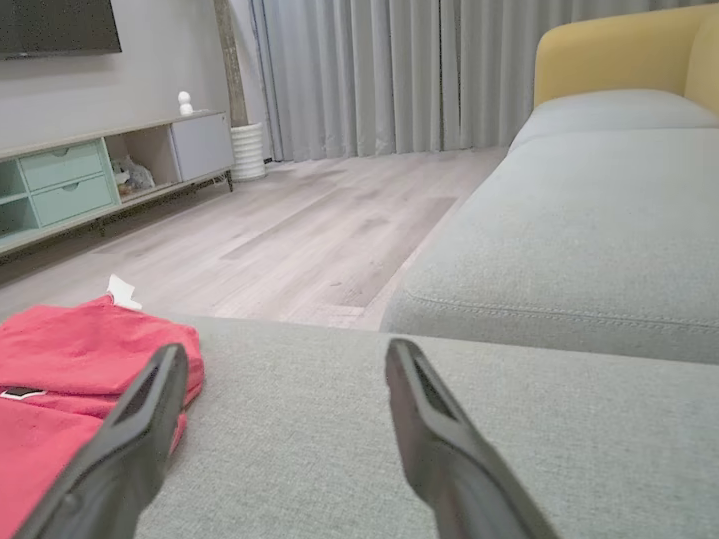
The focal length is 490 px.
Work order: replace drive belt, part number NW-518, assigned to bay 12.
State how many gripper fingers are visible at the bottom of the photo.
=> Two fingers
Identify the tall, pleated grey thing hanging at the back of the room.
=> It is a curtain.
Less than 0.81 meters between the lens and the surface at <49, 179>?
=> No
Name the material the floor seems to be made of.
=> Wood or wood-look laminate
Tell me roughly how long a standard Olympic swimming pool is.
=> 50 metres
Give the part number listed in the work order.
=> The part number is NW-518.
